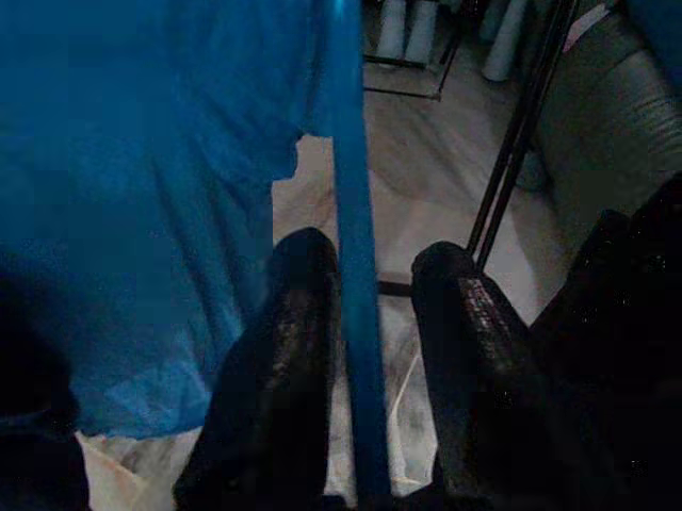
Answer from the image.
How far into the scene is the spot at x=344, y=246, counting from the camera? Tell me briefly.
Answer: It's about 71 mm away.
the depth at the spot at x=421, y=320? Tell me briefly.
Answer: That's 90 mm.
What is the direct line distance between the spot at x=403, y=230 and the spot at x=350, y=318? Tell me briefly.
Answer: That's roughly 876 mm.
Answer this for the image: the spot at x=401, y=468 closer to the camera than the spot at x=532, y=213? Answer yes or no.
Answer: yes
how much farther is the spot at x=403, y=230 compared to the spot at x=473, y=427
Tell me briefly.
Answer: It's 869 mm farther away.
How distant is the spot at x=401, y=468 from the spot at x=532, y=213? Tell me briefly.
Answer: ~628 mm
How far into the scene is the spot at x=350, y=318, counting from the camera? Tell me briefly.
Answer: Close to 69 mm.
